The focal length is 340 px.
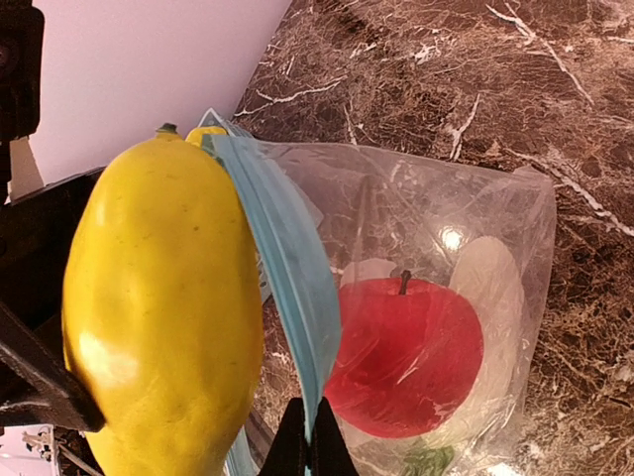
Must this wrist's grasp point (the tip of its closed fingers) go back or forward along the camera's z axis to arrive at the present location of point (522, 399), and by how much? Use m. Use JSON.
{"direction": "forward", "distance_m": 0.092}

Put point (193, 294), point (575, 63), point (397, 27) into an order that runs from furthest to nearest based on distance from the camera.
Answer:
1. point (397, 27)
2. point (575, 63)
3. point (193, 294)

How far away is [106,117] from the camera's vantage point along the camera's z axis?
52.4cm

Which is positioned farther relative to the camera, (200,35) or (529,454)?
(200,35)

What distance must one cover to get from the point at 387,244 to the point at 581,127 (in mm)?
189

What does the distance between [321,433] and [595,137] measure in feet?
0.89

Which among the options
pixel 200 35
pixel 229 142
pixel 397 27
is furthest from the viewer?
pixel 200 35

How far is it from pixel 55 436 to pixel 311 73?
12.775 feet

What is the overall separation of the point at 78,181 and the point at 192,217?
94 mm

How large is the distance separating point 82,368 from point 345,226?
26.7 cm

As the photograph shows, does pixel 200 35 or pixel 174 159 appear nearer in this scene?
pixel 174 159

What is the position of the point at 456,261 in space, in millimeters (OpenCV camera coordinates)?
(109, 17, 234)

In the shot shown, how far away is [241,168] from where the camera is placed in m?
0.09

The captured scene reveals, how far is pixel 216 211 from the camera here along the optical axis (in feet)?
0.23

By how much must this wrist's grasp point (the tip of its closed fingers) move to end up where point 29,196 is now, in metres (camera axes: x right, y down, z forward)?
(-0.108, -0.068, 0.007)

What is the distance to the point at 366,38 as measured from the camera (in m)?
0.40

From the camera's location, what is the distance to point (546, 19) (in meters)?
0.22

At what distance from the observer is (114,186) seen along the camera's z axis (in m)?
0.06

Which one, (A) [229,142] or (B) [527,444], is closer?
(A) [229,142]

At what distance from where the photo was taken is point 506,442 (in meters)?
0.18

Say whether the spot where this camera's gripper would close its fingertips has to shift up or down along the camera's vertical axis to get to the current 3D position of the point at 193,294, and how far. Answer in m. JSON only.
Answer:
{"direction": "up", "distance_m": 0.041}

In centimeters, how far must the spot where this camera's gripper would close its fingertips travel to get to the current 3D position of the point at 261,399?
32.0

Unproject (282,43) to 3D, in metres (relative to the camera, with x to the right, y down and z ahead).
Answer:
(-0.047, -0.365, 0.563)

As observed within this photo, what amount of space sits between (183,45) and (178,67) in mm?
48

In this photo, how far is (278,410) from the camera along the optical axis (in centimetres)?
34.9

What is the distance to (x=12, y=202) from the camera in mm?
94

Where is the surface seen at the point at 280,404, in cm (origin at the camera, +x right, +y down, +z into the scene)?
(-3.0, 18.6, 35.0)
